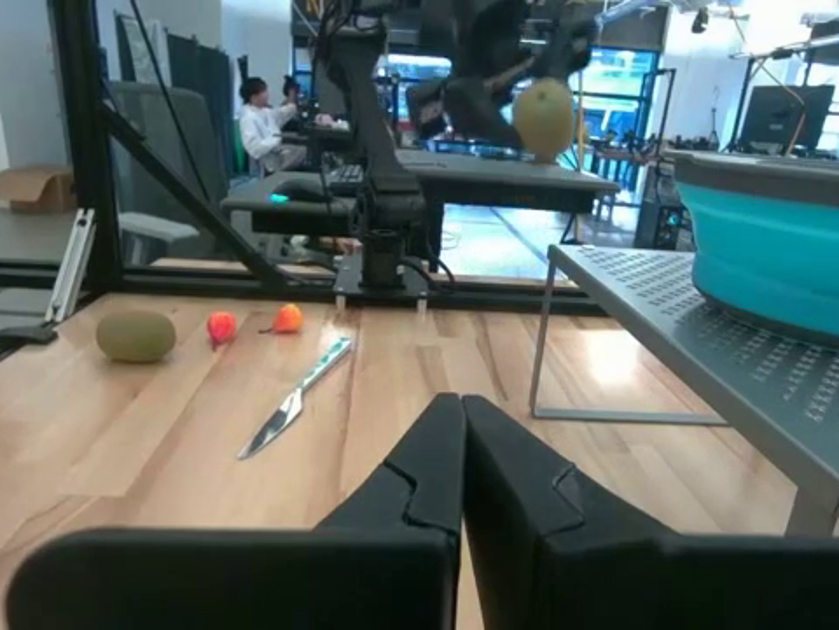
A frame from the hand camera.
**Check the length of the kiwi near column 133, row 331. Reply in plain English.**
Physically, the kiwi near column 133, row 331 is about 0.070 metres in length.

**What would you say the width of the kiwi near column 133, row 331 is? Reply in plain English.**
The kiwi near column 133, row 331 is approximately 0.050 metres in width.

